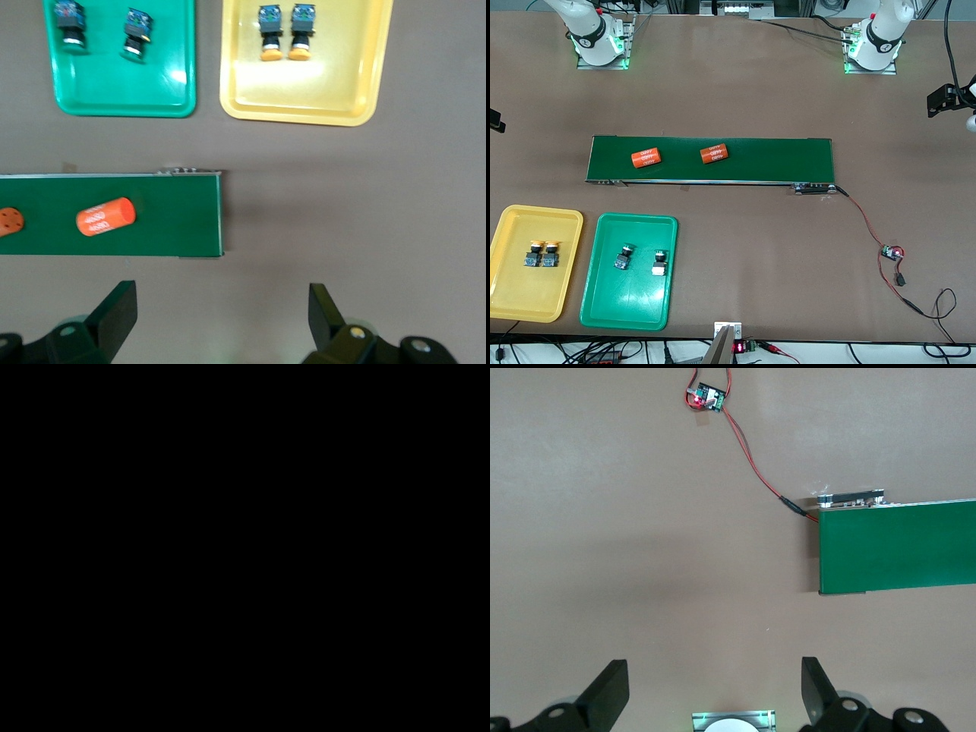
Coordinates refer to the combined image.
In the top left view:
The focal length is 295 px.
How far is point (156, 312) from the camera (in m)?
0.643
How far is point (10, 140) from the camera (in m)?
0.568
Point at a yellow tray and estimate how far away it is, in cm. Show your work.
Position in the image: (304, 95)
Opposite edges: (221, 57), (383, 63)
Size in pixels = sqrt((383 - 221)^2 + (63 - 57)^2) = 162 px
True size: about 27.3 cm
Distance from the camera = focal length * true size / size in pixels = 295 * 27.3 / 162 = 49.7 cm
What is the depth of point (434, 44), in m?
0.492
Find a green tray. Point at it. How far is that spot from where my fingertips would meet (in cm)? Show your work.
Where the fingertips would meet: at (225, 290), depth: about 16.4 cm
Green tray: at (114, 87), depth: about 53.4 cm
Forward = object depth - fingertip depth = 53.4 - 16.4 = 37.0 cm
Right of the fingertips: about -22.8 cm
Down from the fingertips: about -23.5 cm
Total distance = sqrt(forward^2 + right^2 + down^2) = sqrt(37.0^2 + (-22.8)^2 + (-23.5)^2) = 49.4 cm
